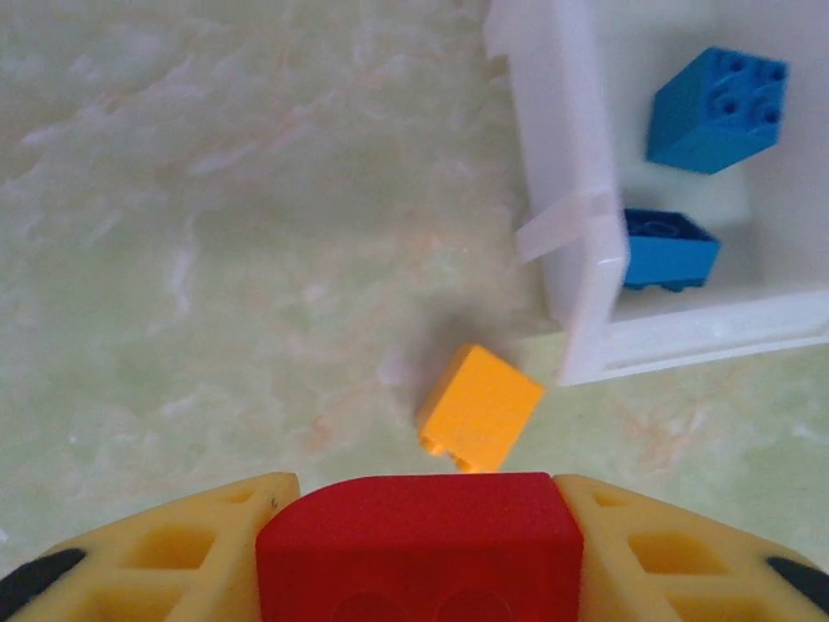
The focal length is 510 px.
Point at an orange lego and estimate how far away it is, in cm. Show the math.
Location: (478, 407)
Edges: (449, 456), (508, 361)
Apparent size = √((508 − 449)² + (456 − 361)²) = 112 px
Real size ≈ 4.0 cm
Depth = focal length × real size ÷ apparent size = 510 × 4.0 ÷ 112 = 18.2 cm
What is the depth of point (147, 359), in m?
0.209
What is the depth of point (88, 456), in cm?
20.5
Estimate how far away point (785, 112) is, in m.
0.202
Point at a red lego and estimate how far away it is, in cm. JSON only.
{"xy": [417, 543], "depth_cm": 6.8}
